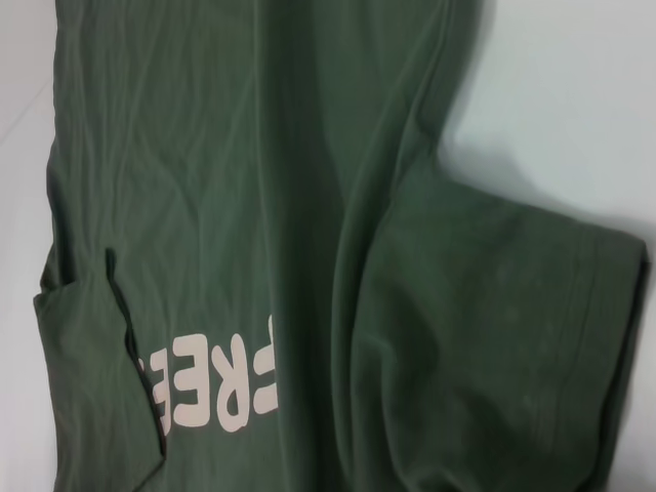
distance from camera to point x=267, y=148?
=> Approximately 30.8 cm.
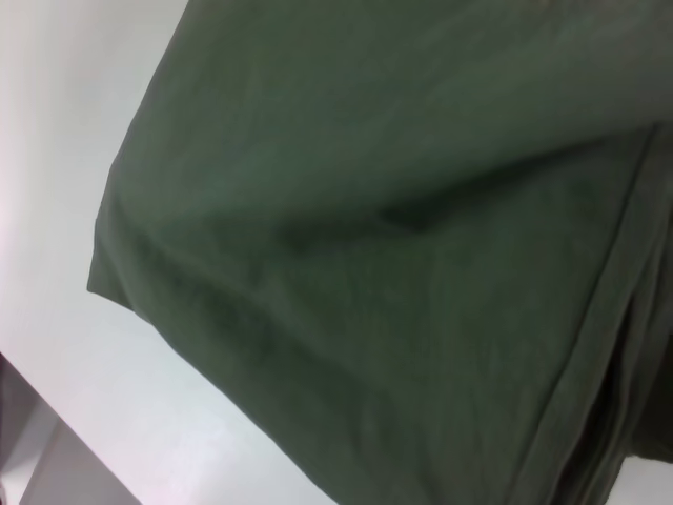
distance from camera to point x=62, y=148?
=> Approximately 37.9 cm.
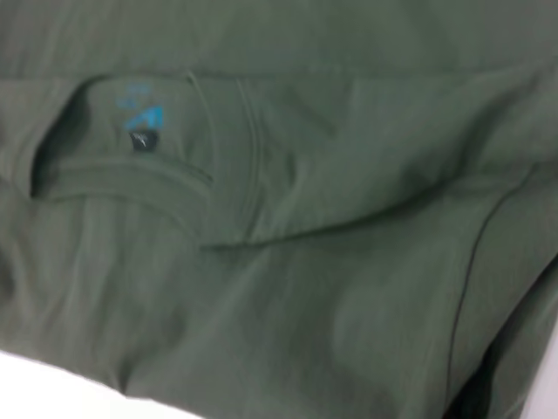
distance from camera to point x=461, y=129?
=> Approximately 23.0 cm.
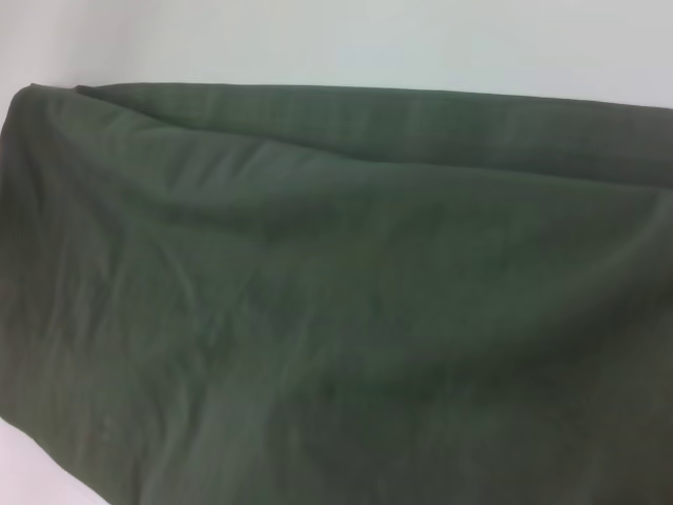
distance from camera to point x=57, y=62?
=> Approximately 51.5 cm.
